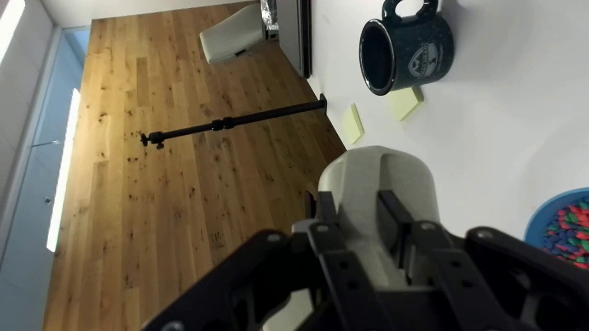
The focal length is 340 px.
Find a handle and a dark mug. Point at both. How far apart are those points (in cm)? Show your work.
Handle: pixel (426, 13), depth ≈ 43.5 cm
Dark mug: pixel (406, 44), depth ≈ 42.7 cm
Gap across the image ≈ 5.2 cm
Depth gap = 43.5 − 42.7 = 0.8 cm
Total distance = √(gap across the image² + depth gap²) = √(5.2² + 0.8²) = 5.3 cm
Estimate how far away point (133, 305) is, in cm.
149.1
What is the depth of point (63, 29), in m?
3.362
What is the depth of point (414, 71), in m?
0.448
